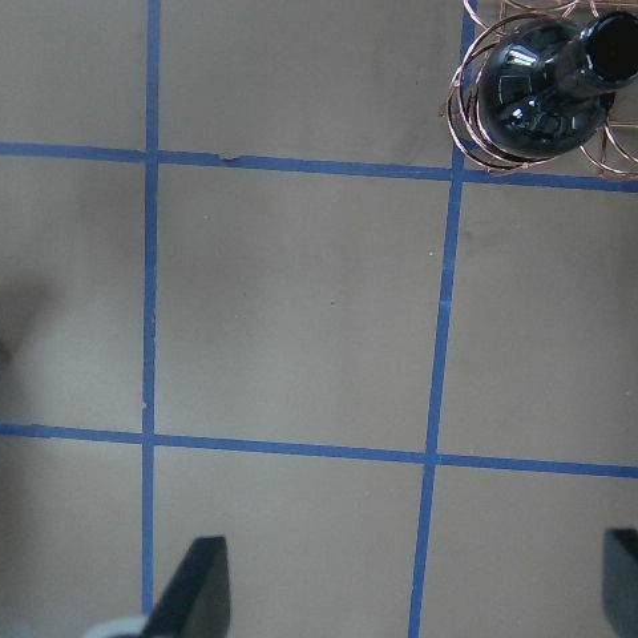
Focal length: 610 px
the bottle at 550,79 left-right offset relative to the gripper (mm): right 73
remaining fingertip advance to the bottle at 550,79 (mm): 137
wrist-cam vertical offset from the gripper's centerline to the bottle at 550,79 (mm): up 157
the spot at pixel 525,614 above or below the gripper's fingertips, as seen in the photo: below
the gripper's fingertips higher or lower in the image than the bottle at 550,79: lower
